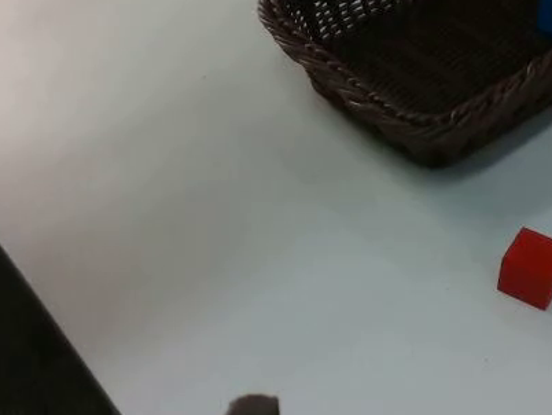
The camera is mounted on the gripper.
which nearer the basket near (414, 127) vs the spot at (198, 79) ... The basket near (414, 127)
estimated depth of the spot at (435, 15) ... 639 millimetres
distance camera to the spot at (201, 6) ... 694 millimetres
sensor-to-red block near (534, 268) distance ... 439 millimetres
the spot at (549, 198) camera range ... 512 millimetres
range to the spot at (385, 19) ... 637 millimetres
